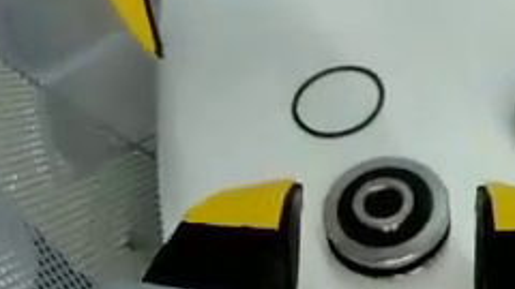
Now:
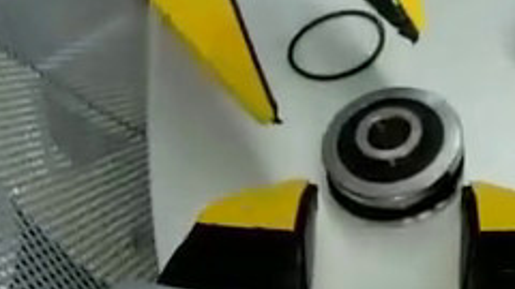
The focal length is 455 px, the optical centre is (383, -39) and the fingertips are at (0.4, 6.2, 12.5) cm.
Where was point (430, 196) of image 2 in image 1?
[421, 256]
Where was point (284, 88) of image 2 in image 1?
[287, 142]
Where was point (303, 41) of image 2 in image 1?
[306, 95]
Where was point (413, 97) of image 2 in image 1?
[406, 167]
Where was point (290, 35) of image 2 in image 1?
[295, 88]
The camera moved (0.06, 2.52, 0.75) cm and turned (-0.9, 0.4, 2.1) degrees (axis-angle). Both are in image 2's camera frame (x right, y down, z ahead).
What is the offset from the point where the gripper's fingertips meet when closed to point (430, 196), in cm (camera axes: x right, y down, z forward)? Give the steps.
In image 1: (421, 256)
Lens distortion: too large to triangulate
Estimated depth ~ 11.2 cm
Right of the camera ~ 1.3 cm
Down from the camera ~ 6.4 cm
From the fingertips = (right, down, depth) - fingertips = (1.3, 6.4, 11.2) - (0.4, 6.2, 12.5) = (0.9, 0.2, -1.3) cm
Between the fingers? yes
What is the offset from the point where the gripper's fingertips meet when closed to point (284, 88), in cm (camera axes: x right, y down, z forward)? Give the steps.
In image 1: (287, 142)
Lens distortion: too large to triangulate
Estimated depth ~ 17.5 cm
Right of the camera ~ -4.0 cm
Down from the camera ~ 5.1 cm
From the fingertips = (right, down, depth) - fingertips = (-4.0, 5.1, 17.5) - (0.4, 6.2, 12.5) = (-4.4, -1.1, 5.0) cm
Between the fingers? no
